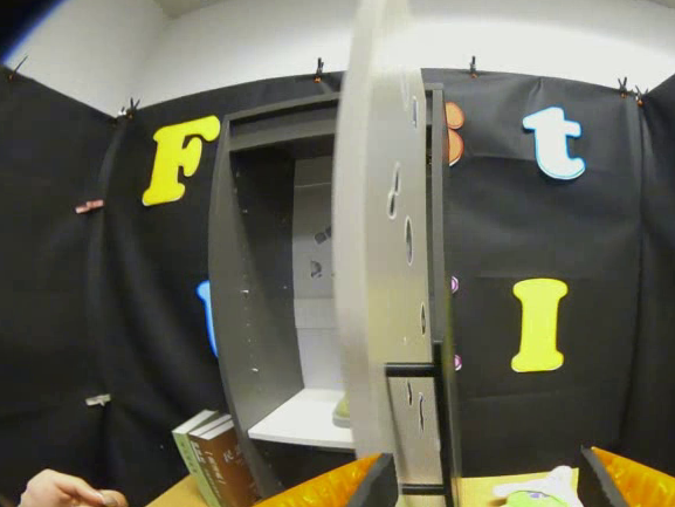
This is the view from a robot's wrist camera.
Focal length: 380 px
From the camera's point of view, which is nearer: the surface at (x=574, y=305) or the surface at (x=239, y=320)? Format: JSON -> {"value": "surface at (x=239, y=320)"}
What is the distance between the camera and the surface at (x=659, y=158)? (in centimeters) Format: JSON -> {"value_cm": 88.5}
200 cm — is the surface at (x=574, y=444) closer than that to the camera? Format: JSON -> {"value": true}
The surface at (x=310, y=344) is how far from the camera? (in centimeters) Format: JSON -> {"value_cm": 88.1}
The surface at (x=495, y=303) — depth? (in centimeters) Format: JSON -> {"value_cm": 98.6}
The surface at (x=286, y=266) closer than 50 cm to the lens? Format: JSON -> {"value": false}
